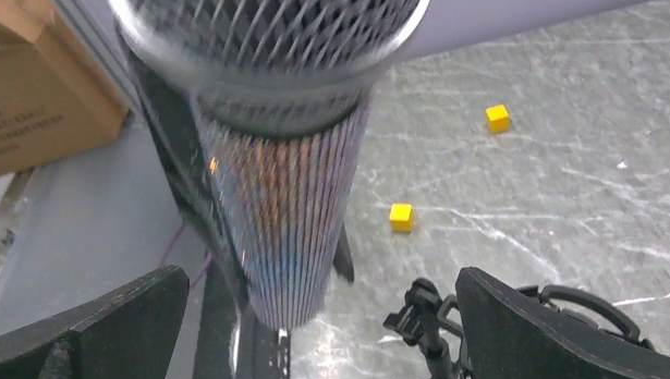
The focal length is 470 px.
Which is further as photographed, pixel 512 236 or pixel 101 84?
pixel 101 84

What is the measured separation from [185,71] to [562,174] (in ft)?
2.02

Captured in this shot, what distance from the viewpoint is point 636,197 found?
0.55m

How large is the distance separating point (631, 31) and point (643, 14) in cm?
4.5

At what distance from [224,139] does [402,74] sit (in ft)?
2.50

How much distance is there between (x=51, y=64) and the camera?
77.8cm

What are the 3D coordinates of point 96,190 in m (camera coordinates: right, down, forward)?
(-0.419, 0.001, 0.829)

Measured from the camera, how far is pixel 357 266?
59.4 cm

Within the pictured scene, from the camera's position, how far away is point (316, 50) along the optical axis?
69 mm

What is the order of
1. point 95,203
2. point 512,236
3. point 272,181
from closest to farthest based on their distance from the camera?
1. point 272,181
2. point 512,236
3. point 95,203

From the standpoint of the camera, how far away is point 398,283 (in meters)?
0.56

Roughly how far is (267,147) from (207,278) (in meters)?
0.58

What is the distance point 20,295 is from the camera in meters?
0.71

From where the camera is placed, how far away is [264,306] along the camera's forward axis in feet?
0.59

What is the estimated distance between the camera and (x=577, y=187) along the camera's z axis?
0.58 m

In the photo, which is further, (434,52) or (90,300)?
(434,52)

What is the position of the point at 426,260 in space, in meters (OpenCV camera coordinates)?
(0.111, 0.087, 0.571)

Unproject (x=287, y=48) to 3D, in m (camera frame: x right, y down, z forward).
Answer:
(-0.007, -0.020, 0.069)

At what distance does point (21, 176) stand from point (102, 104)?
23.6 cm

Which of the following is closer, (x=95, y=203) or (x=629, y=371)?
(x=629, y=371)

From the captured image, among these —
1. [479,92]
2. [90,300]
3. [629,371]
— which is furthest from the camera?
[479,92]

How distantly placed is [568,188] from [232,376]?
464mm

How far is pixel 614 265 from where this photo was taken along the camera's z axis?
506mm
